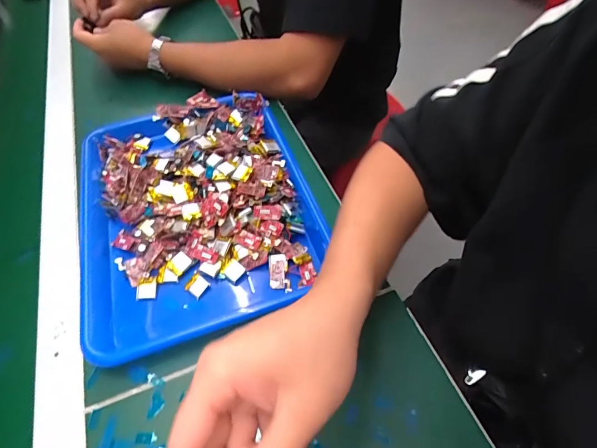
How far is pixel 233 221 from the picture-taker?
15.45 inches

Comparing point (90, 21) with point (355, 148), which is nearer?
point (90, 21)

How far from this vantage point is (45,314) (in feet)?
1.205

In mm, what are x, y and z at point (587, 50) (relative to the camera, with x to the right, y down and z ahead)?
(155, -93, 197)

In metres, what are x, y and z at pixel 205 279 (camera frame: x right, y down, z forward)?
(-0.094, 0.056, 0.373)

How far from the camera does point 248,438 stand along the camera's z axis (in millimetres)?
211

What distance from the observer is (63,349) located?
0.346 meters

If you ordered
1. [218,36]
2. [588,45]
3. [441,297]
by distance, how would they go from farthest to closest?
[218,36], [441,297], [588,45]

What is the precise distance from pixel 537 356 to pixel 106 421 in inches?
14.19

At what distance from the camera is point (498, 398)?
35.3 centimetres

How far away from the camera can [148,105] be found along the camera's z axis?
1.915 ft

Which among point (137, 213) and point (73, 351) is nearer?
point (73, 351)

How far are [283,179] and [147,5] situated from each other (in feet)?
1.566

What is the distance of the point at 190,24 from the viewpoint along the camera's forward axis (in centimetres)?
76.1

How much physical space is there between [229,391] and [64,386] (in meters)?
0.232

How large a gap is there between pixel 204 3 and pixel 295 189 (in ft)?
1.796

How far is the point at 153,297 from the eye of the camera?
1.207ft

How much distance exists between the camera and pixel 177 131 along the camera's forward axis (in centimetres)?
49.5

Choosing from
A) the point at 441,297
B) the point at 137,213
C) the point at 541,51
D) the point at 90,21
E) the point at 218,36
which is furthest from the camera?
the point at 218,36

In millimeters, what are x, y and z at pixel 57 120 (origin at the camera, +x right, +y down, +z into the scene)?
(-360, -155, 549)

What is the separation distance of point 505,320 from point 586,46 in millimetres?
210

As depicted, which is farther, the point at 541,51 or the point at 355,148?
the point at 355,148

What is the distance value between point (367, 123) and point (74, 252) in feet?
1.994
